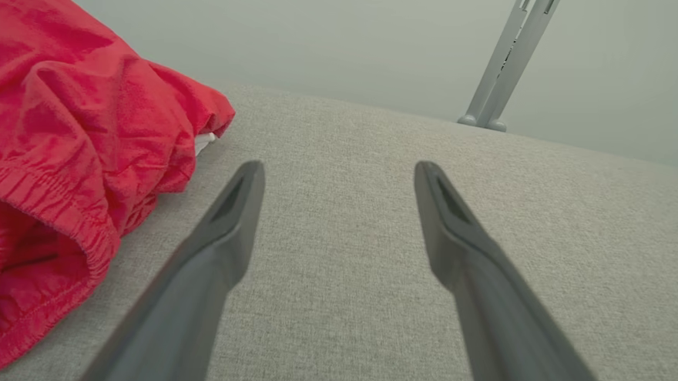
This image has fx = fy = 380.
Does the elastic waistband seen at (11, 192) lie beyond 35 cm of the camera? no
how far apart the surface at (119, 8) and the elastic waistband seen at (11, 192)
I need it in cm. 66.1 cm
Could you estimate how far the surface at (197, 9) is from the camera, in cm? 65.1 cm
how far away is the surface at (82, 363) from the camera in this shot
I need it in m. 0.178 m
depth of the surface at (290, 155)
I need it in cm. 32.5 cm
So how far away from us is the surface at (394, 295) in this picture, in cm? 23.9 cm
